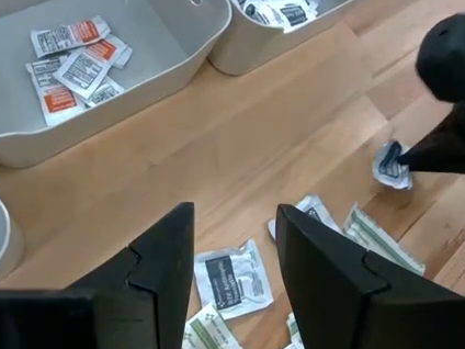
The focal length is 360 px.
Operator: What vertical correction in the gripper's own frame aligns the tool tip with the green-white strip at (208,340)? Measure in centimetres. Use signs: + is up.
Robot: -14.6
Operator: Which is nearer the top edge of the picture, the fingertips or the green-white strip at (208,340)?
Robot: the fingertips
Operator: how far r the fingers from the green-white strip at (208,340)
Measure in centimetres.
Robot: 17.5
